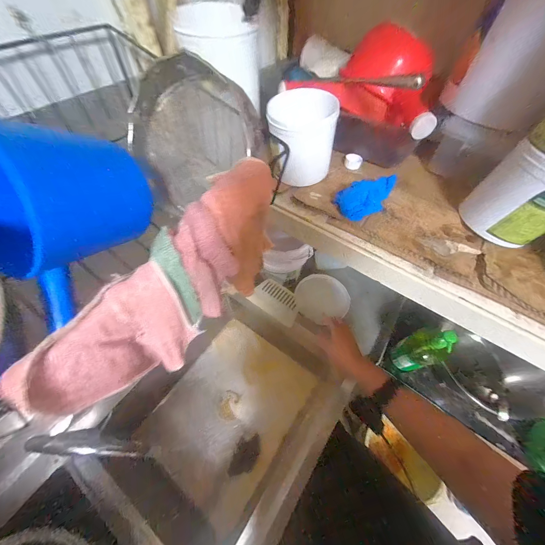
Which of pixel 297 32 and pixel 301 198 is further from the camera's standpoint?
pixel 297 32

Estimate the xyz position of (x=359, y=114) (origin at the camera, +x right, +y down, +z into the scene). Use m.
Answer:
(0.173, -0.315, 0.459)

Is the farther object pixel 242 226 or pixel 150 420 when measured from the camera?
pixel 150 420

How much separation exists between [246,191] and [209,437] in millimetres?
804

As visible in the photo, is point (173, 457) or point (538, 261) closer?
point (538, 261)

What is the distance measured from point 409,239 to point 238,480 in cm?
79.8

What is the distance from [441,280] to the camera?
357mm

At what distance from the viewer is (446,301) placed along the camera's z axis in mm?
352

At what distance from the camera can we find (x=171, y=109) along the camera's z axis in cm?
31.7

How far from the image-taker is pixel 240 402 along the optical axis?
2.568 feet

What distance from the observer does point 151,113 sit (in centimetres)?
31.1

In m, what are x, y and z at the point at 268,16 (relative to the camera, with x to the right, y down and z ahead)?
(-0.008, -0.590, 0.532)

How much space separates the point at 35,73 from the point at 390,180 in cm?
54.8

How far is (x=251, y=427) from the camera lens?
2.453 feet

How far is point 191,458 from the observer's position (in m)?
0.70

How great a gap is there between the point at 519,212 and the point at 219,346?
85.8cm

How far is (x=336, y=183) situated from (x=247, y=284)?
0.969 feet

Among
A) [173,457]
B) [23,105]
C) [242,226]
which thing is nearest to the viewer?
[242,226]

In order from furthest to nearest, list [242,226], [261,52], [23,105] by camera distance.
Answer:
[261,52], [23,105], [242,226]

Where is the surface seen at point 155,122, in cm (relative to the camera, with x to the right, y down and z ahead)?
(-16.1, -20.7, 31.7)

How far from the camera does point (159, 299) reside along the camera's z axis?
0.19 m

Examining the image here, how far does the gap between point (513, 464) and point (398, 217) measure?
791 mm

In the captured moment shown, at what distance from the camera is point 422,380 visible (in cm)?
75.9
